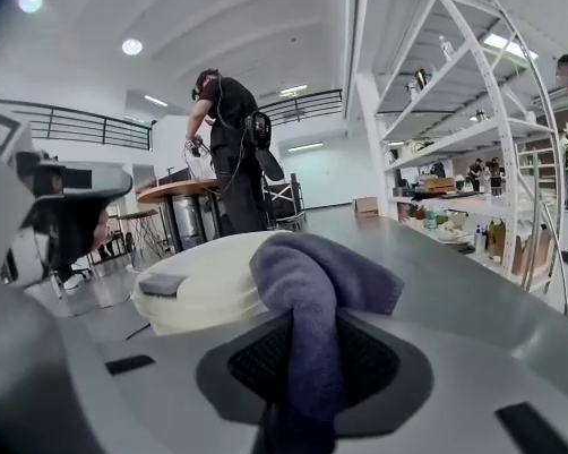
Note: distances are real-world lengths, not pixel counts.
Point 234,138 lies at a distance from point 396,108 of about 216 cm.
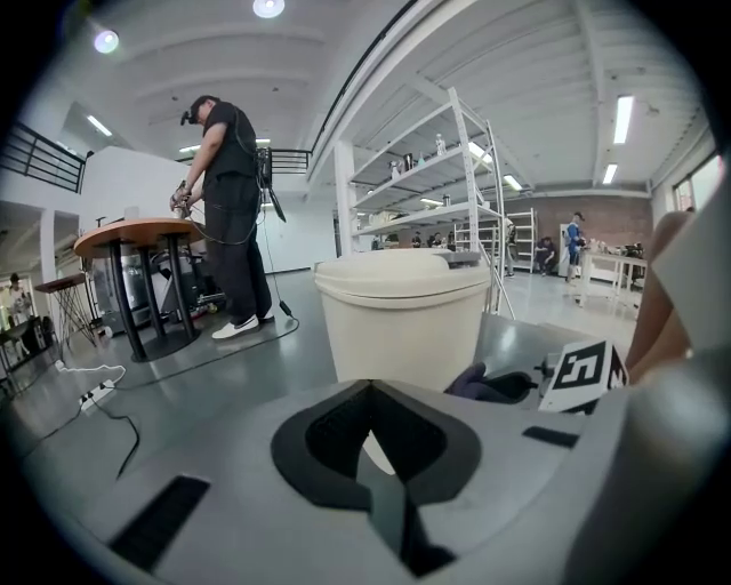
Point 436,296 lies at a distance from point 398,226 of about 197 cm.
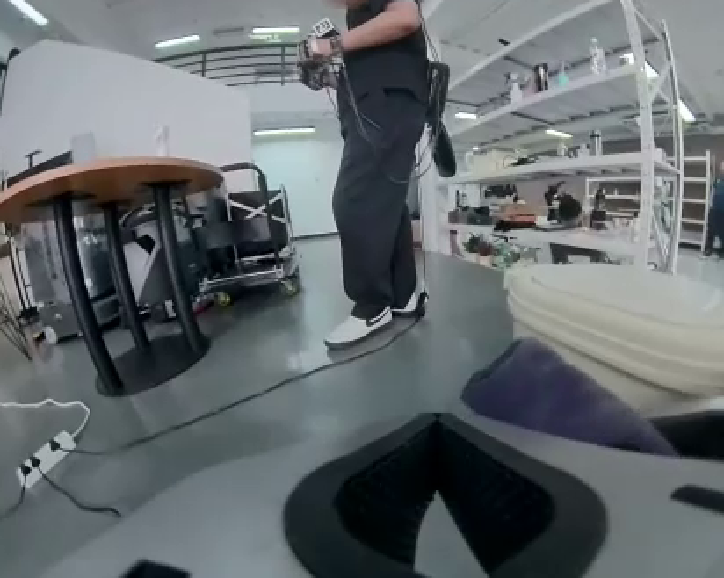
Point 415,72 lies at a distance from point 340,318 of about 112 cm.
